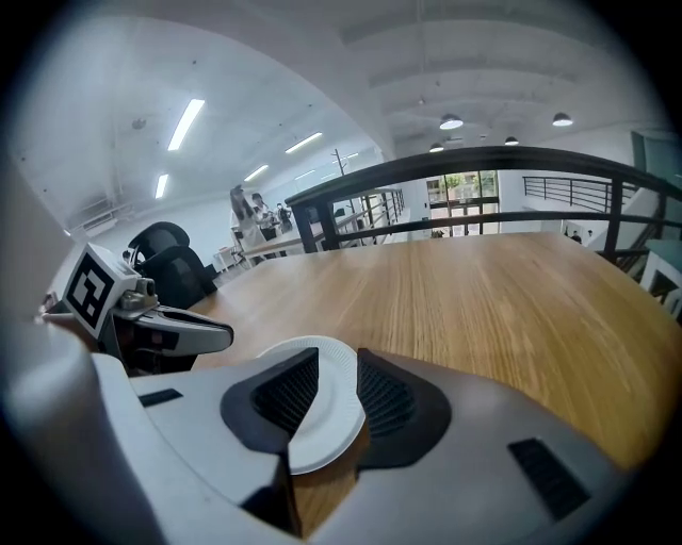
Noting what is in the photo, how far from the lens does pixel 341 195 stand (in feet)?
2.00

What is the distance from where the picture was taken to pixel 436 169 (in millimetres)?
429

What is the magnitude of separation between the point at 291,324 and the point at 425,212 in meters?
8.01

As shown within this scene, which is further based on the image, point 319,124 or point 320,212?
point 319,124

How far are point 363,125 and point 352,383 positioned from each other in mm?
3440

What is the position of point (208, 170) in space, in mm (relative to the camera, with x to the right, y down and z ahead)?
(-4115, -3169, 3735)

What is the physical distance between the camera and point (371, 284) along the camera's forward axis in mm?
314

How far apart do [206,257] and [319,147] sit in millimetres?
5393

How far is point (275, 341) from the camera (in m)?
0.23

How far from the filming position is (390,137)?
457.1 cm

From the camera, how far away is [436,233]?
6.42m

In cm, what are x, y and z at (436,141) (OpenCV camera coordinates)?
(372.7, -502.6, 462.9)

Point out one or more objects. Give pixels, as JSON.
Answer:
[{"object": "bowl", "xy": [319, 426]}]

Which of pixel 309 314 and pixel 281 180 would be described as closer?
pixel 309 314

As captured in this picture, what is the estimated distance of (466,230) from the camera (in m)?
5.91

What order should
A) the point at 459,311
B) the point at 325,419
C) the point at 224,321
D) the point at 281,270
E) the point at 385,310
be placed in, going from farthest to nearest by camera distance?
1. the point at 281,270
2. the point at 224,321
3. the point at 385,310
4. the point at 459,311
5. the point at 325,419

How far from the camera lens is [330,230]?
2.346ft

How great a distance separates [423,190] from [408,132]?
247.1 centimetres
